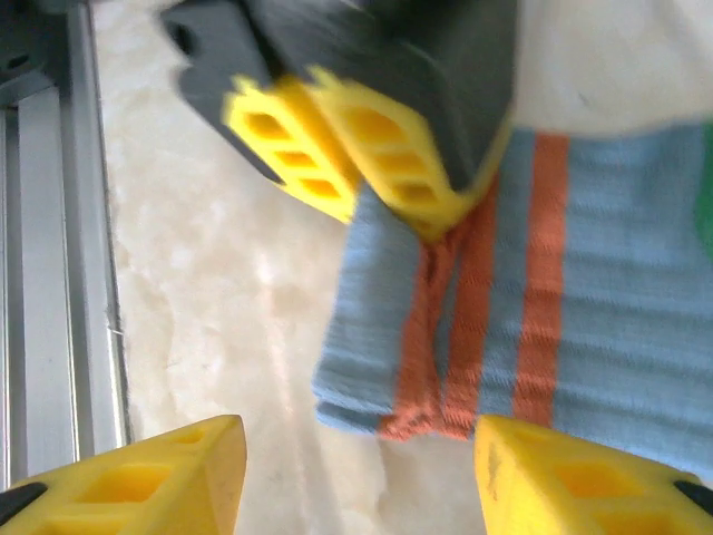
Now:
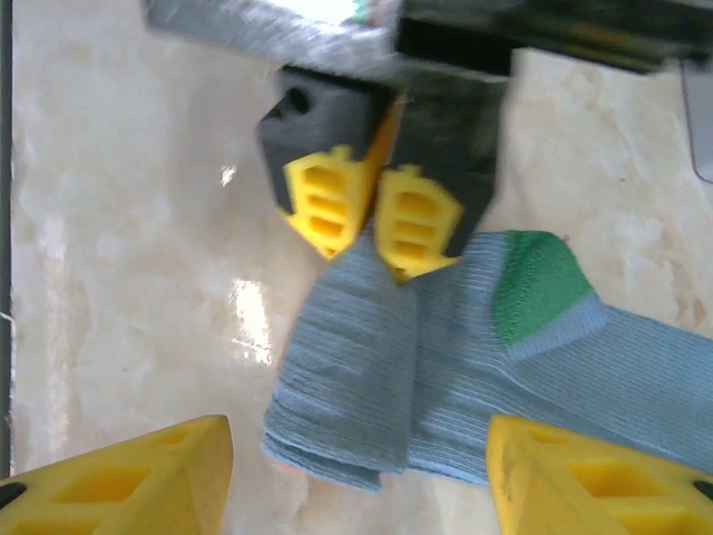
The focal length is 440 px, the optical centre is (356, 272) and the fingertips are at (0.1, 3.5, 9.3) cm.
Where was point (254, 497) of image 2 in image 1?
[332, 485]
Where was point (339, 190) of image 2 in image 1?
[287, 134]
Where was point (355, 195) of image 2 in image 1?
[305, 136]
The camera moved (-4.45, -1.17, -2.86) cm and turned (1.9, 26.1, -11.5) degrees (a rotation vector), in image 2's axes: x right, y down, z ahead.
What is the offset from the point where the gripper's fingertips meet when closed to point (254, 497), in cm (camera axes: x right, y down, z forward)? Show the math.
In image 1: (332, 485)
Lens distortion: small
With the camera's turn undone = (332, 485) rotated by (-1.9, -26.1, 11.5) degrees = (52, 509)
Shift in x = 52 - 254 = -202 px
Pixels from centre = 52 - 356 = -304 px
Depth = (focal length * move right - pixels from centre * move ahead) / shift = (440 * (-4.45) - (-304) * (-2.86)) / (-202) = (-1958 - 869.44) / (-202) = -2827.44 / (-202) = 14.0 cm
Right of the camera = (x - centre x) * depth / focal length = (254 - 356) * 14.0 / 440 = -3.2 cm
Down from the camera = (y - centre y) * depth / focal length = (497 - 272) * 14.0 / 440 = 7.2 cm
From the fingertips = (right, down, depth) - fingertips = (-3.2, 7.2, 14.0) - (0.1, 3.5, 9.3) = (-3.3, 3.7, 4.7) cm
If I closed now, would that point be between the fingertips? no
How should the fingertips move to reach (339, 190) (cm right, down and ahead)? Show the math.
In image 1: (287, 134)
Lens distortion: small
With the camera's turn undone = (287, 134) rotated by (-1.9, -26.1, 11.5) degrees = (88, 91)
Shift in x = 88 - 339 = -251 px
Pixels from centre = 88 - 356 = -268 px
Depth = (focal length * move right - pixels from centre * move ahead) / shift = (440 * (-4.45) - (-268) * (-2.86)) / (-251) = (-1958 - 766.48) / (-251) = -2724.48 / (-251) = 10.9 cm
Right of the camera = (x - centre x) * depth / focal length = (339 - 356) * 10.9 / 440 = -0.4 cm
Down from the camera = (y - centre y) * depth / focal length = (190 - 272) * 10.9 / 440 = -2.0 cm
From the fingertips = (right, down, depth) - fingertips = (-0.4, -2.0, 10.9) - (0.1, 3.5, 9.3) = (-0.5, -5.5, 1.6) cm
If I closed now, would that point be between the fingertips? no
